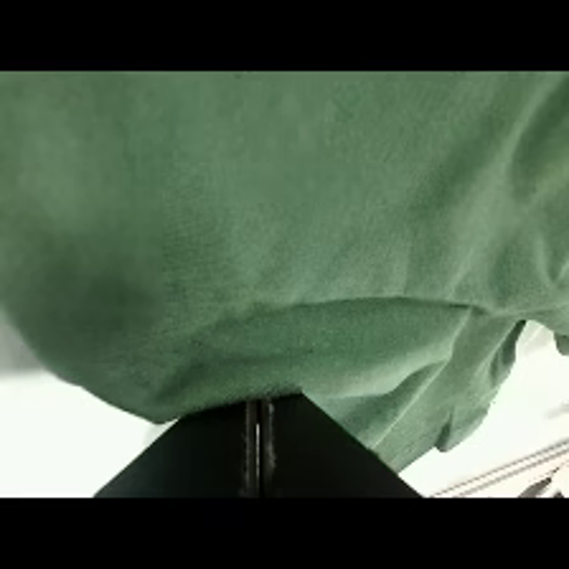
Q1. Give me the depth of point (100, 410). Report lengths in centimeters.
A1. That's 15.5 cm.

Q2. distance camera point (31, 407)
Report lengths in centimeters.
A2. Maybe 14.2 cm.

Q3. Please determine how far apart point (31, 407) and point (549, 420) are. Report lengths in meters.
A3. Looks like 0.347 m.

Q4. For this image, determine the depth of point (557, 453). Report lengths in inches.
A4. Roughly 18.2 in from the viewpoint.

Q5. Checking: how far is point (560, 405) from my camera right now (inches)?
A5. About 14.9 in.

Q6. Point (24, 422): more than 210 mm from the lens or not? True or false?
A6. false

